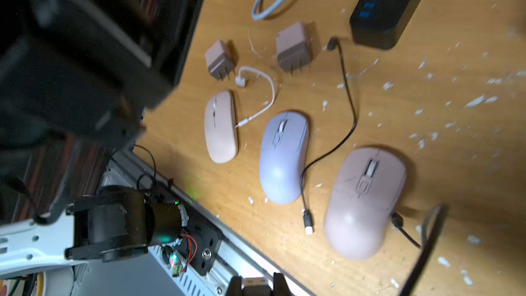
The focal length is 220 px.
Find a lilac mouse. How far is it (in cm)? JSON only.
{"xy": [284, 159], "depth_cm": 25.8}
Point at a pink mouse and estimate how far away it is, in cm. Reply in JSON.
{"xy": [366, 202], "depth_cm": 20.2}
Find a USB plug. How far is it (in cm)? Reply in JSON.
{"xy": [255, 295], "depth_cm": 8.5}
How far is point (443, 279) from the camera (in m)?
0.19
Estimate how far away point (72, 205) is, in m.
0.26
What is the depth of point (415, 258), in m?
0.21
